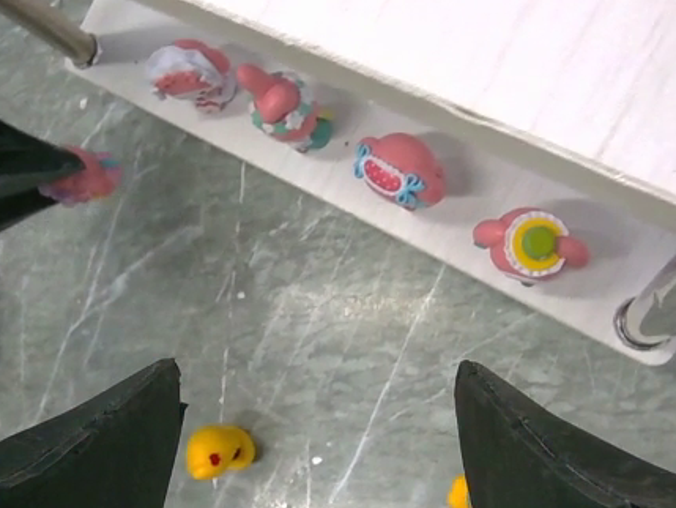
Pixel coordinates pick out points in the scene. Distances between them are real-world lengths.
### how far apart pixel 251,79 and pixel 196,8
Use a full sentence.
Going straight from pixel 251,79 to pixel 196,8 covers 25.3 centimetres.

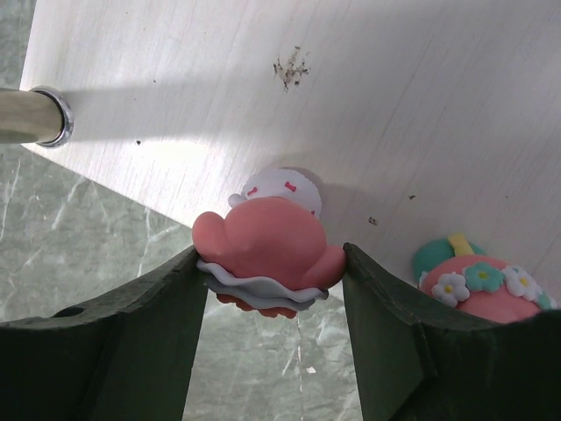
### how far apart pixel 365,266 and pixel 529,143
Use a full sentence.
Going straight from pixel 365,266 to pixel 529,143 covers 9.6 centimetres.

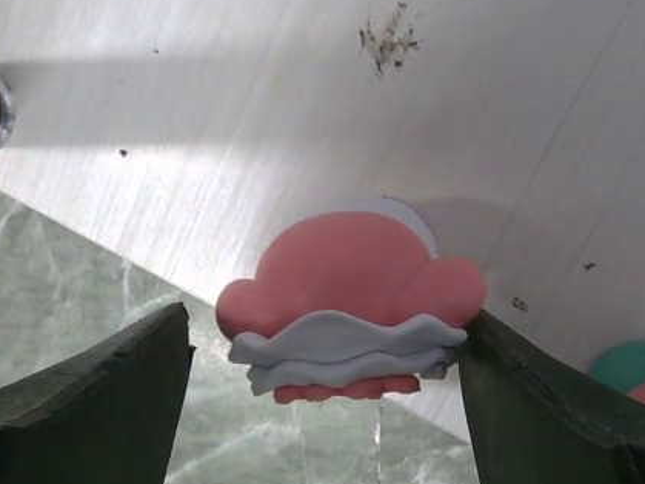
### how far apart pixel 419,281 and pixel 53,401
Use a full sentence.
Going straight from pixel 419,281 to pixel 53,401 covers 6.9 centimetres.

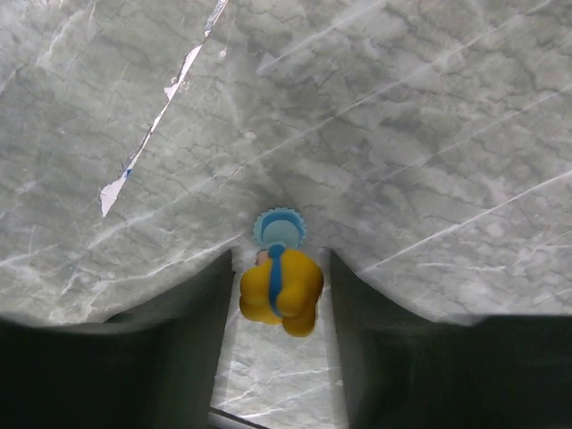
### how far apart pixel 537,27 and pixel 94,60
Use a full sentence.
Going straight from pixel 537,27 to pixel 94,60 covers 15.9 centimetres.

